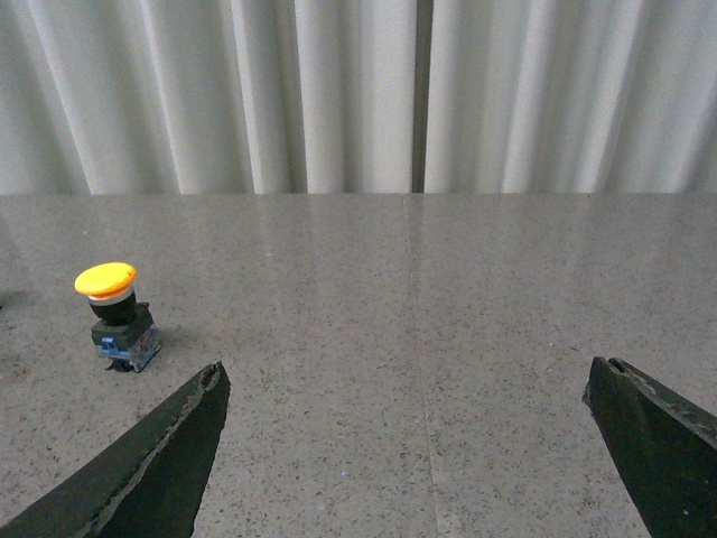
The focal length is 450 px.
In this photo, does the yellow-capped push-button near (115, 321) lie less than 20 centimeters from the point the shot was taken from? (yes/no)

no

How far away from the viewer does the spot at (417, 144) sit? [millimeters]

673

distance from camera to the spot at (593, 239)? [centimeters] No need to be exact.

52

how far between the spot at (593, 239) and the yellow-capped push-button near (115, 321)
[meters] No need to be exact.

0.50

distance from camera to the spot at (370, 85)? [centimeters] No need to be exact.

63

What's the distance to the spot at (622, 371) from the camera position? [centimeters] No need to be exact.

9

